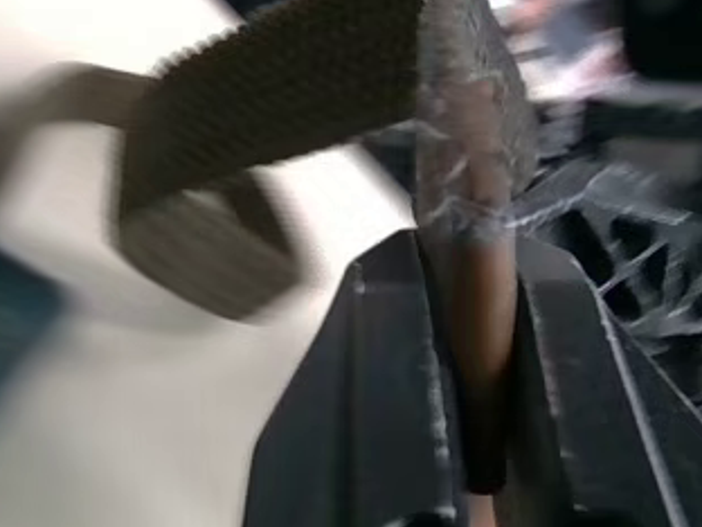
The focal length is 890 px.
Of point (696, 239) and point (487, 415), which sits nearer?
point (487, 415)

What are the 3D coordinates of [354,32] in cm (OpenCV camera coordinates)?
(0.0, -2.7, 10.4)

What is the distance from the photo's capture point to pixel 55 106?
1.040ft

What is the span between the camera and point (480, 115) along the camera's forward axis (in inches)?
3.17

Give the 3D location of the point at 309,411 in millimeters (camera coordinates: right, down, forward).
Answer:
(-3, 11, 68)

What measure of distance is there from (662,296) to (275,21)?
94 millimetres

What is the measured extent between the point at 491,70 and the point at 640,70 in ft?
0.38

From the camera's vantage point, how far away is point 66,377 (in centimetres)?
26.2

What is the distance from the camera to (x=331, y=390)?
0.228 feet

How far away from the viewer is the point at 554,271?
0.259 feet

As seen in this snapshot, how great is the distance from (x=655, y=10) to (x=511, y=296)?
0.436ft

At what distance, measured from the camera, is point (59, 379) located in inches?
10.19

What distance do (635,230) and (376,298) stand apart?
0.340 ft

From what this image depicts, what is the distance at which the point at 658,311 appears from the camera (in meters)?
0.17

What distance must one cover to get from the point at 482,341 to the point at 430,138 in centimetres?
2.0

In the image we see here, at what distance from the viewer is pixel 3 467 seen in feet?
0.75

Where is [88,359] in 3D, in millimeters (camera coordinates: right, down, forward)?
(-80, 29, 273)

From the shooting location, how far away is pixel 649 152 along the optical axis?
16.6 cm

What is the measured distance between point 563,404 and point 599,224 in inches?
4.18
